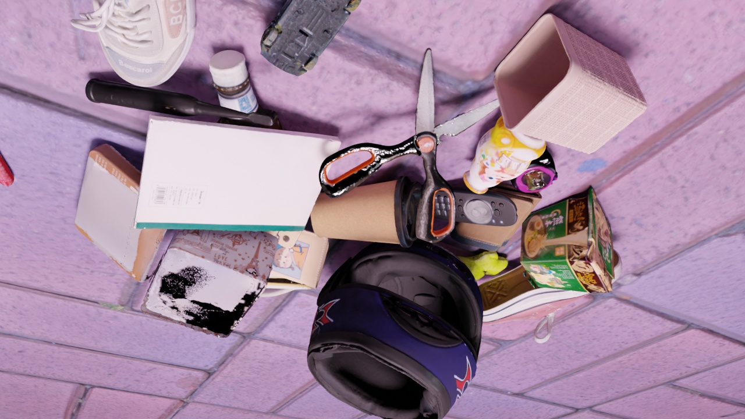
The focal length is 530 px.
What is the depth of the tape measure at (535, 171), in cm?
66.4
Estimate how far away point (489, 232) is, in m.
0.735
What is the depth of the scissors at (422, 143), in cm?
59.5
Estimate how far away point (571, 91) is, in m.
0.489
